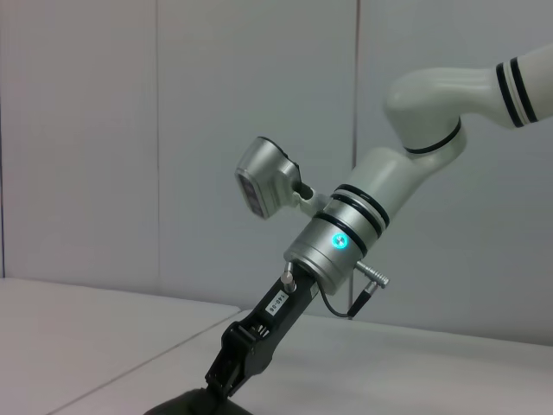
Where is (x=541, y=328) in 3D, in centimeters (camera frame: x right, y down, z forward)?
(36.4, 16.0, 71.6)

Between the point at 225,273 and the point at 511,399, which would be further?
the point at 225,273

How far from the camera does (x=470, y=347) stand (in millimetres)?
715

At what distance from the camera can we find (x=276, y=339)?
18.51 inches

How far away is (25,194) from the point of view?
40.12 inches

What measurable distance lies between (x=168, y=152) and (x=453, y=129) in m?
0.52

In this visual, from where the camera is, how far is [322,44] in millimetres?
765

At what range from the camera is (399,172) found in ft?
1.65

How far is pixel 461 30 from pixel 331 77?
0.18 m

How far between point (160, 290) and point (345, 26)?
54.6 centimetres

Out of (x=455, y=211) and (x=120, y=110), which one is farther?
(x=120, y=110)

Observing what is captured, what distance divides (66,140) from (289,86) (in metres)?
0.44

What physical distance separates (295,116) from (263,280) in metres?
0.27

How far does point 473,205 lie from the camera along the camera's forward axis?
72.7cm

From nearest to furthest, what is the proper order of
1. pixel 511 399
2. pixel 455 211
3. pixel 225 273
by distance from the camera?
pixel 511 399 < pixel 455 211 < pixel 225 273

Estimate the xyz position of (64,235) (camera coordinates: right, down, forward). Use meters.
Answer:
(-0.393, 0.049, 1.011)

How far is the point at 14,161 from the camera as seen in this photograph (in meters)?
1.01

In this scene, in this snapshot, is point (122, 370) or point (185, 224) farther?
point (185, 224)

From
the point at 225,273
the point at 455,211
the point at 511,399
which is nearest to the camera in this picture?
the point at 511,399

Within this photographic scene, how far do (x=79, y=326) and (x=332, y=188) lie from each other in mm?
434

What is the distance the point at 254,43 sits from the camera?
2.637 ft

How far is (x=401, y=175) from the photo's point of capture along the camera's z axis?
1.647 ft

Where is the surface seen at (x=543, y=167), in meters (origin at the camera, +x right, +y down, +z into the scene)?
(0.353, -0.056, 0.689)
